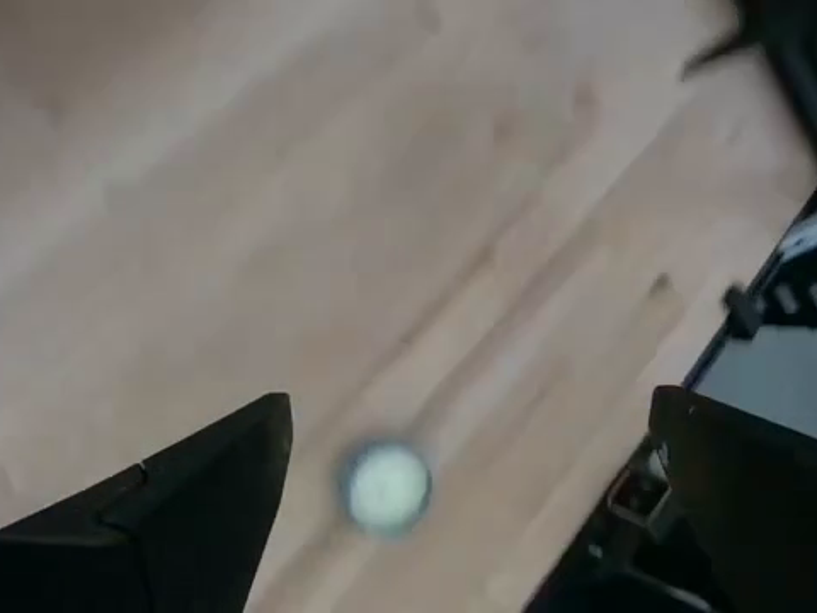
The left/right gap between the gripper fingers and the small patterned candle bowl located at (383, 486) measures 3 centimeters to the left.
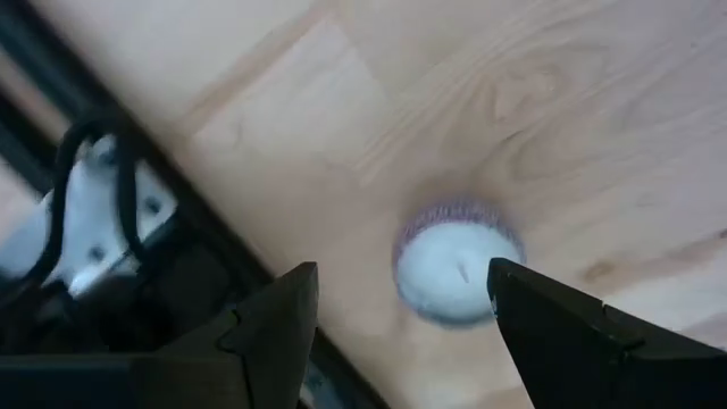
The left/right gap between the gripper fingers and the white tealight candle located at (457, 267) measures 3 centimeters to the right.
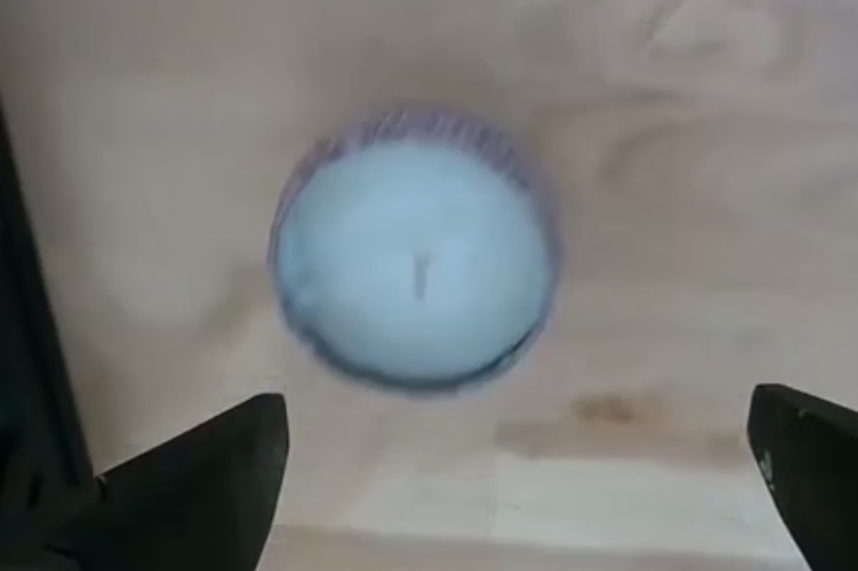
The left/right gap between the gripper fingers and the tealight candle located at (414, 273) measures 2 centimeters to the left.
